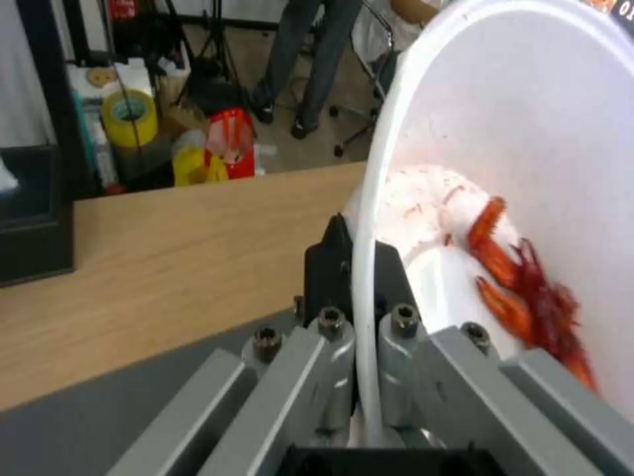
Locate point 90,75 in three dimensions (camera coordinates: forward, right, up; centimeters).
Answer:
(91.2, -64.7, 35.3)

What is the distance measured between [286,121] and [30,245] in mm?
1854

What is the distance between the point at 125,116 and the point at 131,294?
45.5 cm

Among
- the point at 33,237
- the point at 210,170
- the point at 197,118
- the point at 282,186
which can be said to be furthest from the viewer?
the point at 197,118

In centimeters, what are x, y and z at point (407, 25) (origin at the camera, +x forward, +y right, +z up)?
(171.8, 48.7, 86.2)

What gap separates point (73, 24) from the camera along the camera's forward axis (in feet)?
3.137

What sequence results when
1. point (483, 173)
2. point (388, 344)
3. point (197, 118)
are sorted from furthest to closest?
point (197, 118) > point (483, 173) > point (388, 344)

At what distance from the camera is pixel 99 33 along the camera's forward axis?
4.432 feet

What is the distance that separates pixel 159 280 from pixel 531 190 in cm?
51.9

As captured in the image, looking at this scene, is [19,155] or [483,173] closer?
[483,173]

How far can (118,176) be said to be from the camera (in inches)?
32.20

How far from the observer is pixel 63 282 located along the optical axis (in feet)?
1.597

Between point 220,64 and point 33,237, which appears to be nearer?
point 33,237

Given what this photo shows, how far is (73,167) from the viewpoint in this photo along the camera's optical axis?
64.3 centimetres

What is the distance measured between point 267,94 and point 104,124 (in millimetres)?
1355

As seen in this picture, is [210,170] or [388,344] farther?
[210,170]

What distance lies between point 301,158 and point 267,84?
1.334 ft

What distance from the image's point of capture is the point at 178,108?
5.569 ft

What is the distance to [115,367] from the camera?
44.7 centimetres

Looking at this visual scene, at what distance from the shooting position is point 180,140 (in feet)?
5.078

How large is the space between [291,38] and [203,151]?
0.860 meters

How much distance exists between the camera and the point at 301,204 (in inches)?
28.05

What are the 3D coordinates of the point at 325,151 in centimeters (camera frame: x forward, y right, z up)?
(213.7, 5.9, 44.1)
